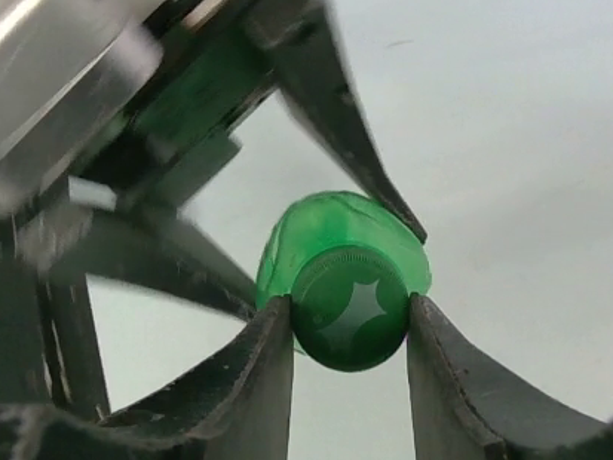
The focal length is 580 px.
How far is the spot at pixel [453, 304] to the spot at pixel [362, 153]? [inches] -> About 10.1 in.
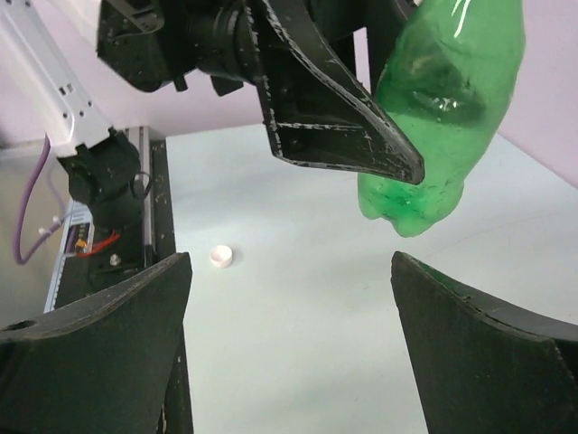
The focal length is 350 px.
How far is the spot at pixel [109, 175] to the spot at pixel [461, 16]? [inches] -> About 17.2 in.
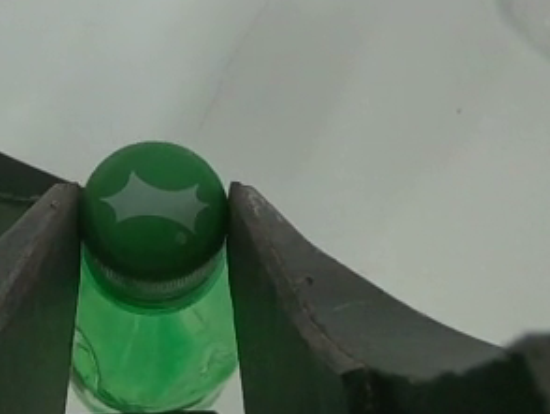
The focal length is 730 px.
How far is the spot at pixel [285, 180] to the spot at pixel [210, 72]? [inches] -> About 4.0 in.
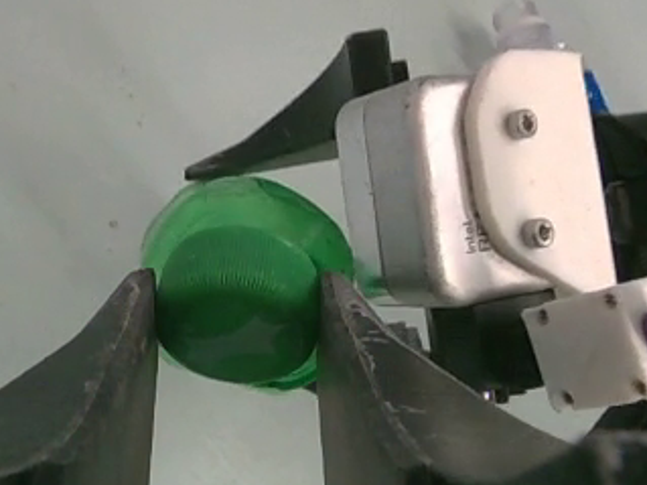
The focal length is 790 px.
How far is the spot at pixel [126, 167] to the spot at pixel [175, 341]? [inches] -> About 10.6 in.
